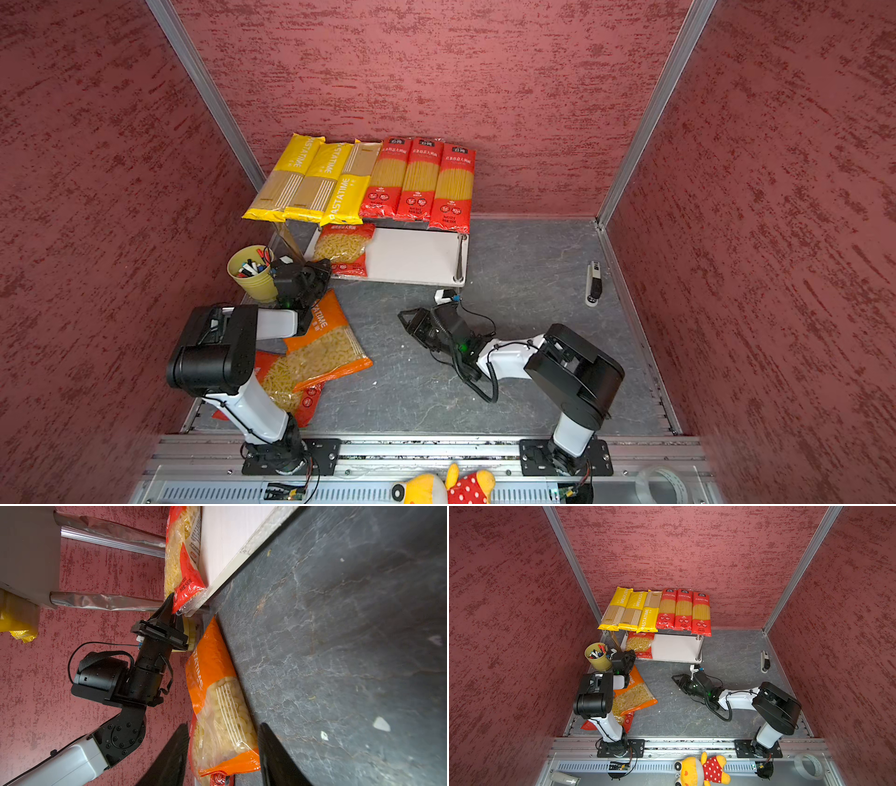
Q1. Question for the scene: gripper goes 20 cm ahead in its facing direction — is the orange macaroni bag at (217,690) still beyond it? Answer yes or no.
A1. no

Q2. What left-right shift would put the TCP in line with the orange macaroni bag at (217,690) in cm?
A2. left 0.2 cm

